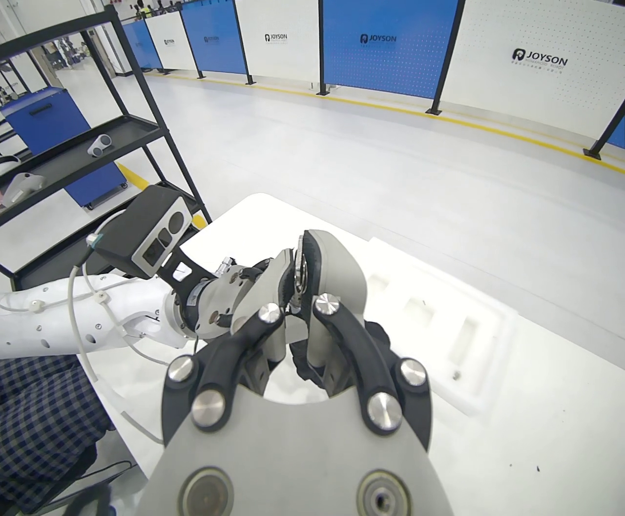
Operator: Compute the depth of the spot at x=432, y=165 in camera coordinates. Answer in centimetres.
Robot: 188.4 centimetres
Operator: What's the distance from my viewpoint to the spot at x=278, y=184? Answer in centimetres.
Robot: 187.2 centimetres
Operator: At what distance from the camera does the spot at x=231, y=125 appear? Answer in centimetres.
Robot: 278.0 centimetres
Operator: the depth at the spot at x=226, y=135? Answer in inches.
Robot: 102.2 inches
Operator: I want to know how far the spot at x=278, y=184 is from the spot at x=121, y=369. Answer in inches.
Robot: 64.4 inches
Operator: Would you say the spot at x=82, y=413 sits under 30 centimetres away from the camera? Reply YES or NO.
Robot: NO
